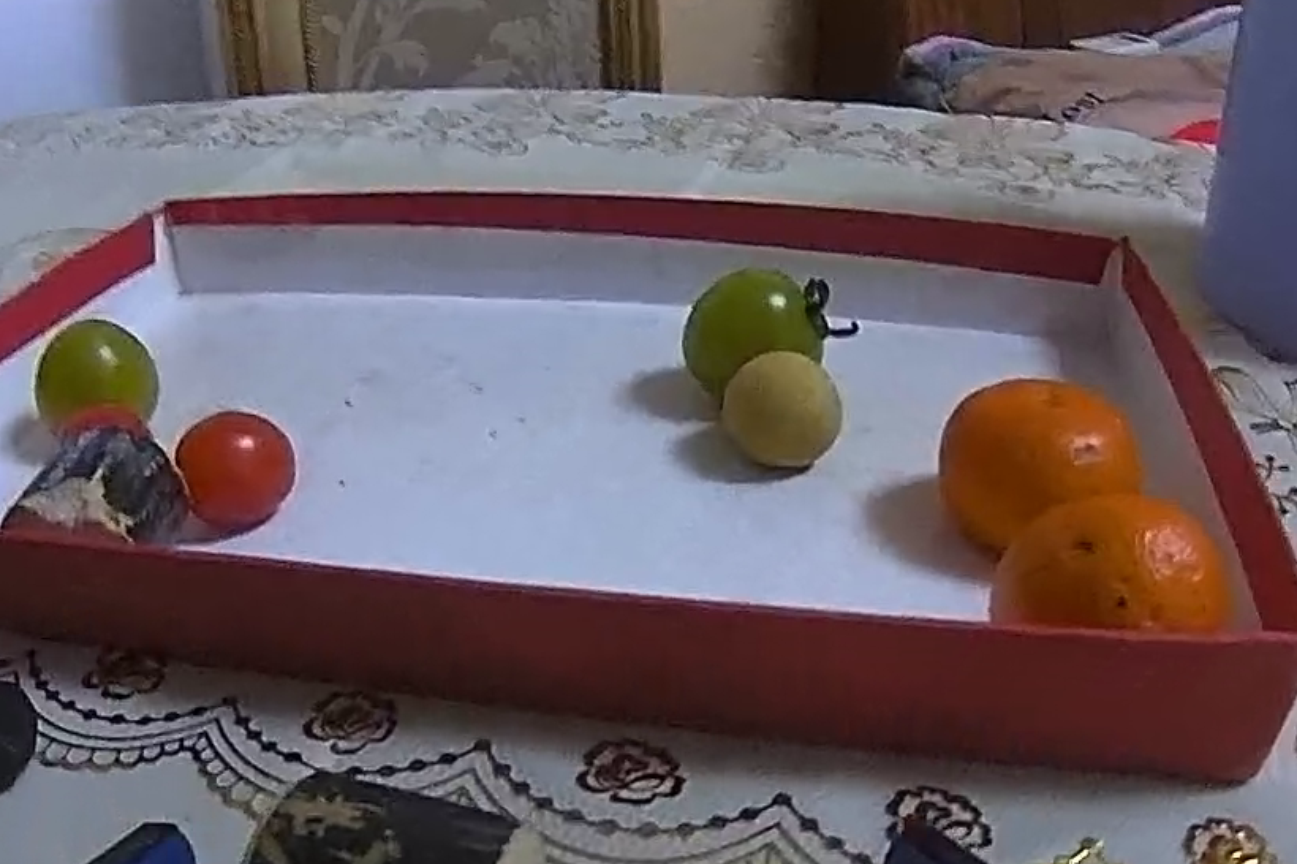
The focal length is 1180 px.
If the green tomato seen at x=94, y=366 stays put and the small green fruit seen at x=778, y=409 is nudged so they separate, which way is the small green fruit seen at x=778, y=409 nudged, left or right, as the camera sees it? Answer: Right.
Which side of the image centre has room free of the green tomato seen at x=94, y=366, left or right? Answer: Right.
